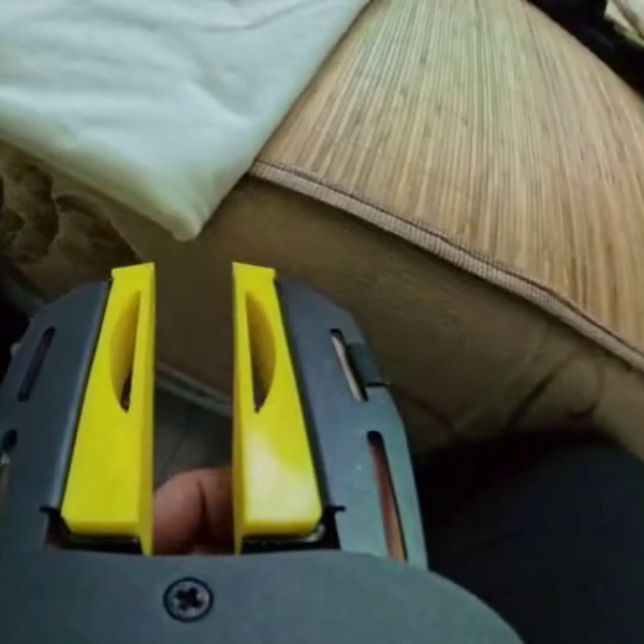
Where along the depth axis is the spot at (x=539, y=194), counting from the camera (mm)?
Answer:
213
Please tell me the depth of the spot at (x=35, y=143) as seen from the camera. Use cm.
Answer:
14.3
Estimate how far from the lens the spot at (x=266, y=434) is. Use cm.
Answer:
7.4
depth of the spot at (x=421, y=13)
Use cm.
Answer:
26.8
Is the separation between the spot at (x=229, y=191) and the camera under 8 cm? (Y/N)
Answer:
N
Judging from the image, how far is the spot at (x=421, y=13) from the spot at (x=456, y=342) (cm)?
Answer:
25.5
